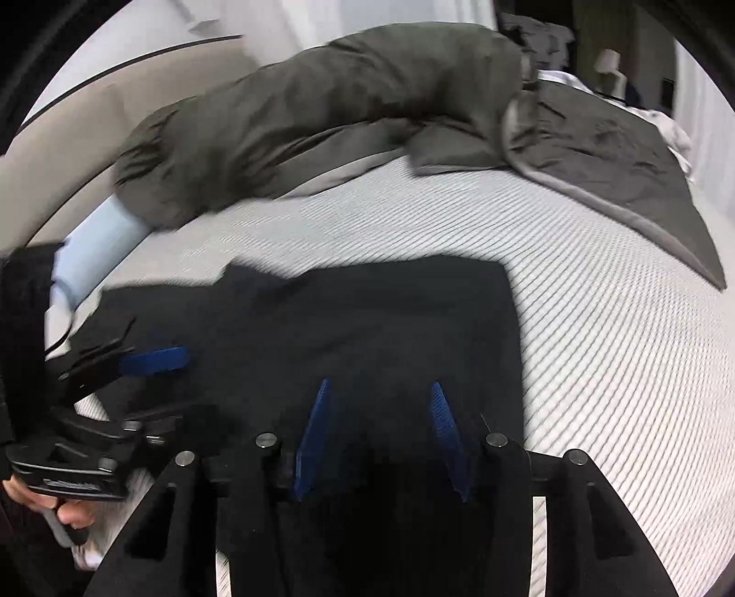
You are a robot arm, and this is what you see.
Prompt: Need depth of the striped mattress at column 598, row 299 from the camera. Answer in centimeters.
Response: 22.7 cm

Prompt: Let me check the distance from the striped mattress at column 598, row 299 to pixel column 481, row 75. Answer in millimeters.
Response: 491 mm

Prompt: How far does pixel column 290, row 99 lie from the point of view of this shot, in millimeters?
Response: 444 mm

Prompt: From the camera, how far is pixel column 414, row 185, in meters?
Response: 0.457 m

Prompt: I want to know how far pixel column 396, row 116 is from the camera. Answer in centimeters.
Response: 53.9 cm

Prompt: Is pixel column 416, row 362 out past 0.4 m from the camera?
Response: nope

